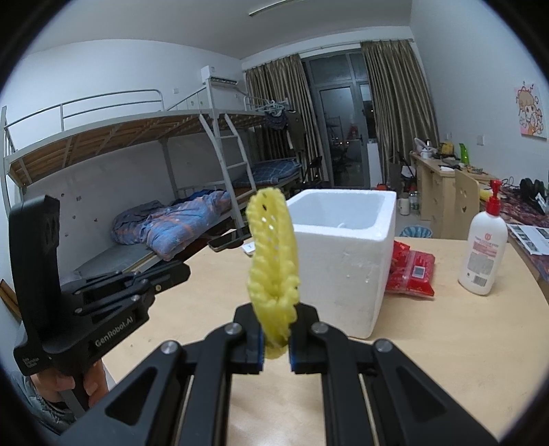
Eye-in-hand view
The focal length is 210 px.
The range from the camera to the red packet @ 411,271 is 0.30 m.
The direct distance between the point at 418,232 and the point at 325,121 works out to 2.80 m.
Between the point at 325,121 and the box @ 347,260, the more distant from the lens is the point at 325,121.
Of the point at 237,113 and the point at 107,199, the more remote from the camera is the point at 237,113.
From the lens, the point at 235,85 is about 3.22 m away.
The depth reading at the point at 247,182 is 3.21 m.
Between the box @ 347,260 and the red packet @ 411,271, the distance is 0.18 m.
